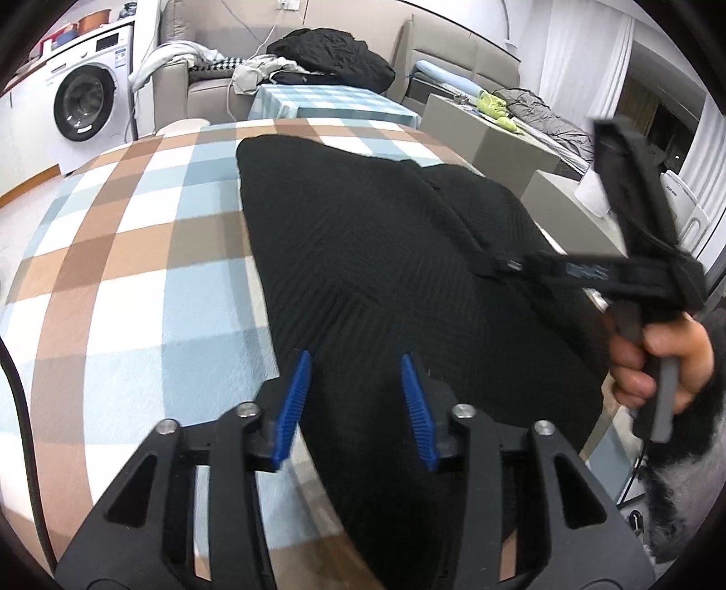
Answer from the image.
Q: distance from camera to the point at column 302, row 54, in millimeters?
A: 1238 mm from the camera.
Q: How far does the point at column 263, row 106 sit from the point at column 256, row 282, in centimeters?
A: Straight line: 138.5 cm.
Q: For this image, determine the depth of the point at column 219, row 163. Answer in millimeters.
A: I'd say 314 mm.
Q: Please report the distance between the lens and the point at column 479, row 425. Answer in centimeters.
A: The camera is 6.7 cm from the point at column 479, row 425.
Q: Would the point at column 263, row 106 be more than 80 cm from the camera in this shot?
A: yes
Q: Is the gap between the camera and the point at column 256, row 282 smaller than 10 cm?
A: no
